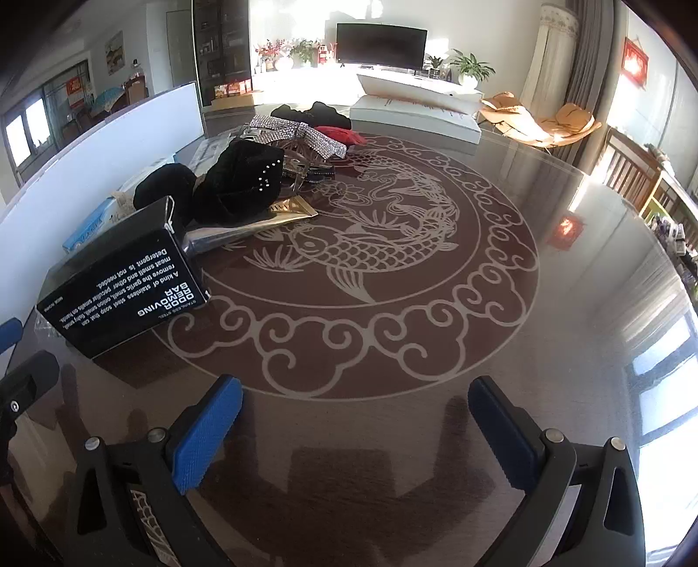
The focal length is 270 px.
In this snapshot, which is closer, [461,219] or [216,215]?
[216,215]

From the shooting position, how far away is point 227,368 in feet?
0.389

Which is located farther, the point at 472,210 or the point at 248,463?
the point at 472,210

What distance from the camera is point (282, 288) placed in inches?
5.86

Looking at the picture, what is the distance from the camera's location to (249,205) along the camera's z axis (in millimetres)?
156

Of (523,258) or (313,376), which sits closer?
(313,376)

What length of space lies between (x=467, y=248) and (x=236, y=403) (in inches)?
6.76

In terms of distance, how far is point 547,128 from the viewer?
125.2 cm

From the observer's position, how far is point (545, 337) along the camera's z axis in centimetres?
13.6

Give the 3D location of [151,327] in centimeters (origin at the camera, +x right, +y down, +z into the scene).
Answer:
(-12.0, 1.7, 12.5)

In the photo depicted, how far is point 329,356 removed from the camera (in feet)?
0.413

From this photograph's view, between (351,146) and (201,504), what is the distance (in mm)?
340

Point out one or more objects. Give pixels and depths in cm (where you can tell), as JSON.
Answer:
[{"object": "white flat box", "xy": [415, 116], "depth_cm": 32.7}, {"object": "black box", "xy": [118, 288]}, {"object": "gold tube", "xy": [262, 223], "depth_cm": 16.9}]

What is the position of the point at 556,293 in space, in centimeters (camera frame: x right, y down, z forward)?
(15.1, -0.4, 15.8)

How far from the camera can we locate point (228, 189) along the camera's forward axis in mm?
151

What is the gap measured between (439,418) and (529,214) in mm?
225

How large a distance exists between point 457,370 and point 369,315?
2.11 inches

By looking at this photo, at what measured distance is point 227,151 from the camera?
0.149 metres
